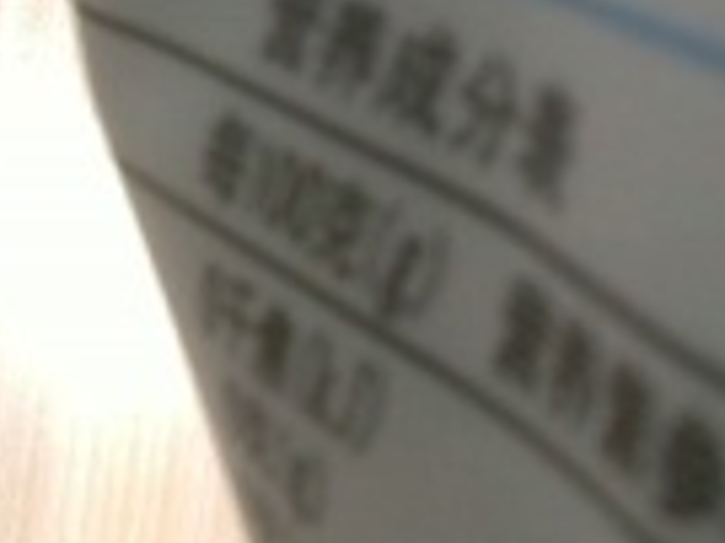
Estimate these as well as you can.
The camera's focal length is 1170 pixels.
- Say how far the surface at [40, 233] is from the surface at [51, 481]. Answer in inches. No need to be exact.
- roughly 2in
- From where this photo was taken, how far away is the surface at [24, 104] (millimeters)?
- roughly 220mm
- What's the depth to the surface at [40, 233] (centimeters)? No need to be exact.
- roughly 23cm
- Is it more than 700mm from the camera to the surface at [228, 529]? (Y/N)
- N
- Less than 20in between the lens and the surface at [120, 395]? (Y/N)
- Y
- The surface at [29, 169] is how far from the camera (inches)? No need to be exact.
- roughly 9in
